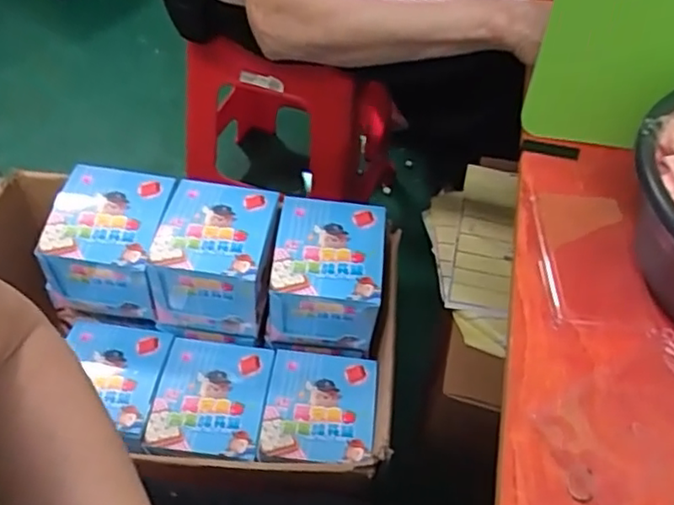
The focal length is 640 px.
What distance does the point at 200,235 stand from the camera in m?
0.832

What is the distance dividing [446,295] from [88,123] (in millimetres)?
1388

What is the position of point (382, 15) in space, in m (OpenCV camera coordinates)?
(0.043, -0.221, 0.606)

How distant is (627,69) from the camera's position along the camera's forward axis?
705 mm

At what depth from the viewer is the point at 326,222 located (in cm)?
86.9

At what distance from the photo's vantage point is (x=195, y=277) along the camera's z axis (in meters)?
0.806

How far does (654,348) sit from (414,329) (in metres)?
0.876

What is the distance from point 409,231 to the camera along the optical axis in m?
1.408

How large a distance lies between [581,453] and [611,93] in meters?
0.493

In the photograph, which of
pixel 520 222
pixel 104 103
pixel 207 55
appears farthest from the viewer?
pixel 104 103

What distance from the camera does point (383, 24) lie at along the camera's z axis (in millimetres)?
612

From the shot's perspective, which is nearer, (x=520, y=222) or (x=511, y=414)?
(x=511, y=414)

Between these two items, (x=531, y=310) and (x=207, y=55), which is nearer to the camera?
(x=531, y=310)

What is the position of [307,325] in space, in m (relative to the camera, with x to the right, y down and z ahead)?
(-0.040, 0.100, 0.863)

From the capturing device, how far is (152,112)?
1696 millimetres

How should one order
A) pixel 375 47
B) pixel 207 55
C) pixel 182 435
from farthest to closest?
pixel 207 55
pixel 182 435
pixel 375 47

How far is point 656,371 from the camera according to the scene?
1.477ft

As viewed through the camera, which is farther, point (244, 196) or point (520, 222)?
point (244, 196)

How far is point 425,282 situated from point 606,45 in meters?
0.733

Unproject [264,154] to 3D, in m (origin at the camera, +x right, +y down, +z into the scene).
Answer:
(-0.176, -0.234, 1.539)

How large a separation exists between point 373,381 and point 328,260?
18.4 centimetres

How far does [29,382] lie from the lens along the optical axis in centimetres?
32.2

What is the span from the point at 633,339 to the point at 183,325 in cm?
60.9
